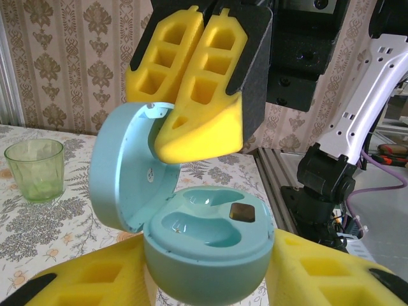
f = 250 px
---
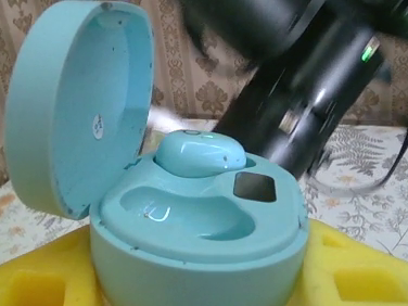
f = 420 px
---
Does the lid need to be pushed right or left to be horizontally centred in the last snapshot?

right

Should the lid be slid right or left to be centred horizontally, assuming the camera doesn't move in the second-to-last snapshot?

right

